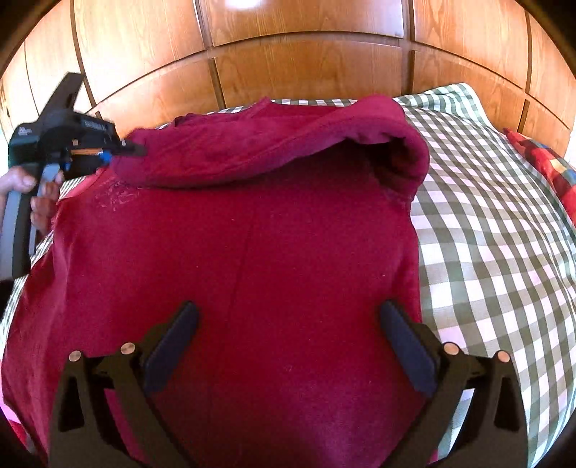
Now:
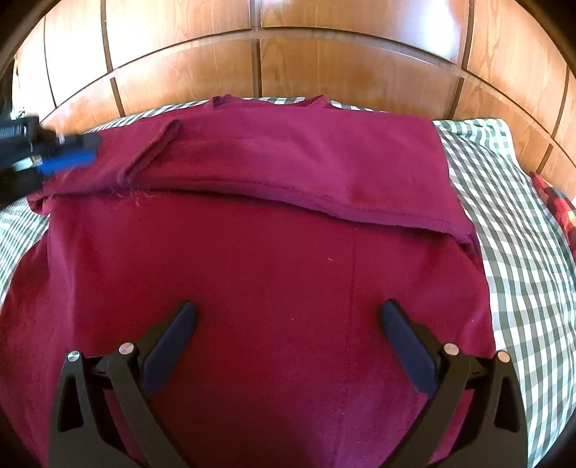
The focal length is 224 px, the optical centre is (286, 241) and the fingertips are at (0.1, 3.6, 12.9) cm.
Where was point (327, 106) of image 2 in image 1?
[270, 106]
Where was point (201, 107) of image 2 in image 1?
[167, 127]
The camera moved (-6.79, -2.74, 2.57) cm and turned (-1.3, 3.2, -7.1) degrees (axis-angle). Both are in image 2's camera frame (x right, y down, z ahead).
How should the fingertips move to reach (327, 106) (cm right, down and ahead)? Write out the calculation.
In image 1: (270, 106)
Lens distortion: too large to triangulate
Estimated depth ≈ 23.9 cm
Right of the camera ≈ 5.0 cm
Down from the camera ≈ -16.8 cm
From the fingertips = (right, down, depth) − fingertips = (5.0, -16.8, 23.9) − (0.1, 3.6, 12.9) = (4.9, -20.4, 11.0) cm
Would the fingertips close on that exact spot? no
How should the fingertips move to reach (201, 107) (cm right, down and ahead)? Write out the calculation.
In image 1: (167, 127)
Lens distortion: too large to triangulate
Estimated depth ≈ 23.3 cm
Right of the camera ≈ -10.9 cm
Down from the camera ≈ -17.1 cm
From the fingertips = (right, down, depth) − fingertips = (-10.9, -17.1, 23.3) − (0.1, 3.6, 12.9) = (-11.0, -20.7, 10.4) cm
Would the fingertips close on that exact spot? no
